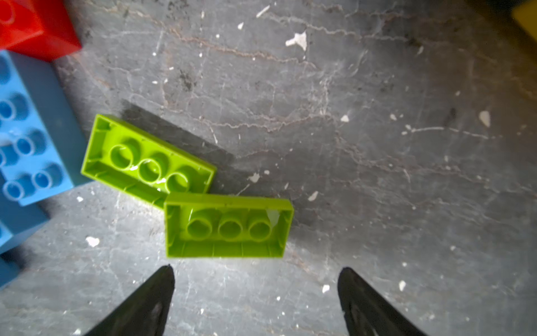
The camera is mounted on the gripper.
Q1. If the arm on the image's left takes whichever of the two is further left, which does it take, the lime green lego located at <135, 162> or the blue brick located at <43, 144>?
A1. the blue brick

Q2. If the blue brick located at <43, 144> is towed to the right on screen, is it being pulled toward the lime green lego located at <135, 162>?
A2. yes

